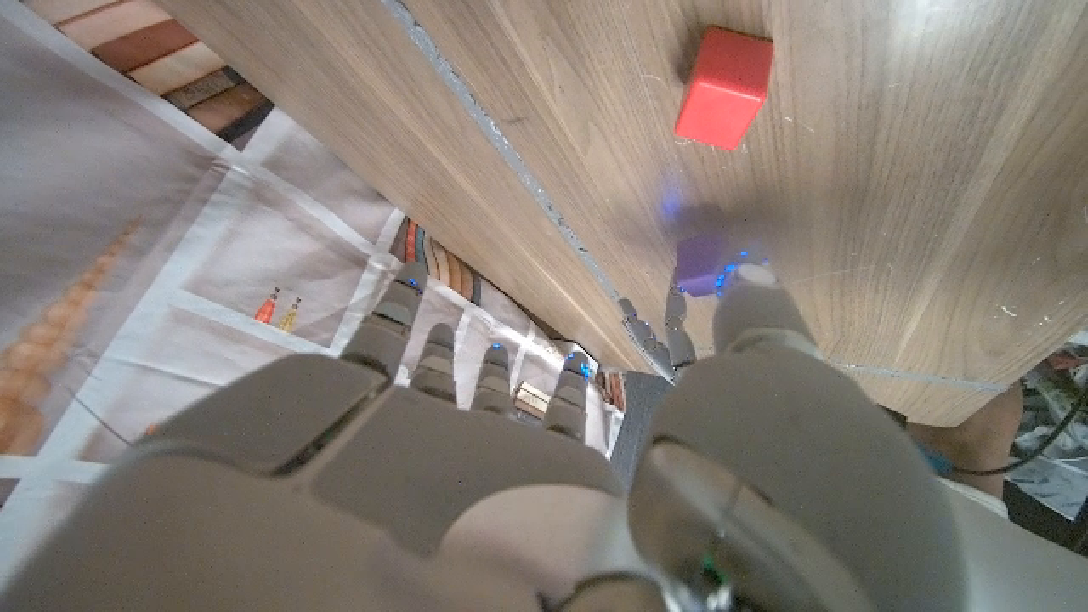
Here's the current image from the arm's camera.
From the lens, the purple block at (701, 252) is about 351 mm away.
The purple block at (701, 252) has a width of 38 mm.
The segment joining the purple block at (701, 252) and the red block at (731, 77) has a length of 159 mm.
